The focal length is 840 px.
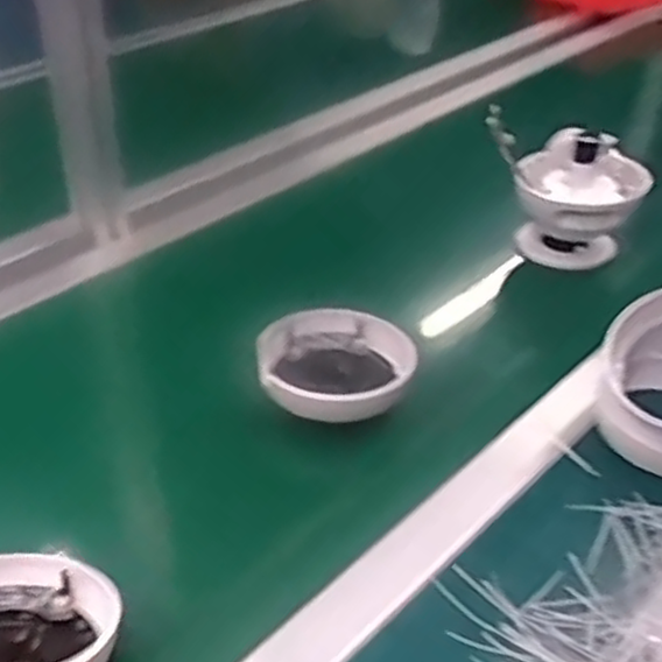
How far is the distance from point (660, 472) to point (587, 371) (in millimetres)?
97

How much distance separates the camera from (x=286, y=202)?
100.6 centimetres

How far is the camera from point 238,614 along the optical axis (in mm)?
1204

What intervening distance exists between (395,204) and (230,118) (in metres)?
0.971

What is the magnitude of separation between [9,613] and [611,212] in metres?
0.609

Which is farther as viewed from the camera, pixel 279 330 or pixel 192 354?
pixel 192 354

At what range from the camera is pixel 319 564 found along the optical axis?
3.977ft

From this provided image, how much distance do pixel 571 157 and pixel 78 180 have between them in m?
0.479

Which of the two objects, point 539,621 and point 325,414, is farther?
point 325,414

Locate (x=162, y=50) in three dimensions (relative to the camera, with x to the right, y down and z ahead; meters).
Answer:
(-0.351, -0.572, 1.780)

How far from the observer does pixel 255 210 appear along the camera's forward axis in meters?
1.011

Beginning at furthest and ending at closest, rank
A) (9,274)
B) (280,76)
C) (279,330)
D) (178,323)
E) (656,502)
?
(280,76) > (178,323) > (9,274) > (279,330) > (656,502)

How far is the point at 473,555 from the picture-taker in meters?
0.521

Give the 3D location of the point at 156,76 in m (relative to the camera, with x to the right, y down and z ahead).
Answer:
(-0.374, -0.537, 1.831)

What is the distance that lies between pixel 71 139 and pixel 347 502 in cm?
61.8

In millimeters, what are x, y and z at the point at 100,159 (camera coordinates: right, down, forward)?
(-230, -169, 842)

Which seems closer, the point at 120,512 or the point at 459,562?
the point at 459,562

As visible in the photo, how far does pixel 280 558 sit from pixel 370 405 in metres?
0.667

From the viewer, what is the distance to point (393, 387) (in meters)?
0.613

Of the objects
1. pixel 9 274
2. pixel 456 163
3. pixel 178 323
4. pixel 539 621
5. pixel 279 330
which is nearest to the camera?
pixel 539 621

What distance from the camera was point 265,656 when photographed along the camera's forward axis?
0.462m

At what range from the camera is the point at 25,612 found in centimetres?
46.6

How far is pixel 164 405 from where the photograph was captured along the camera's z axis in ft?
3.690
